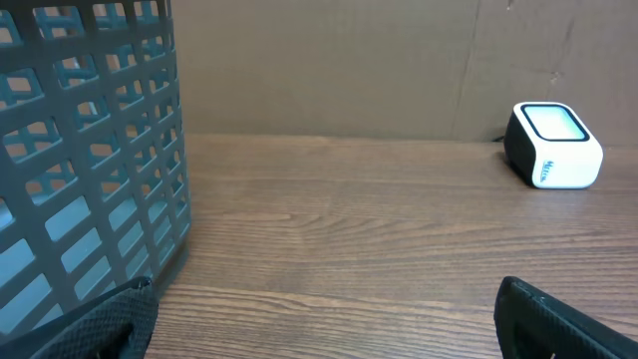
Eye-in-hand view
which is nearer, pixel <137, 147> or pixel <486, 14> -> pixel <137, 147>
Depth reading at pixel <140, 203>? (in millimeters) -> 230 millimeters
Is pixel <581, 156> more than 300 millimeters from where the picture was taken? Yes or no? -> yes
Depth reading at pixel <103, 289>? (in millimeters) -> 201 millimeters
Which object has the greater depth, pixel <137, 103> or pixel <195, 117>? -> pixel <195, 117>
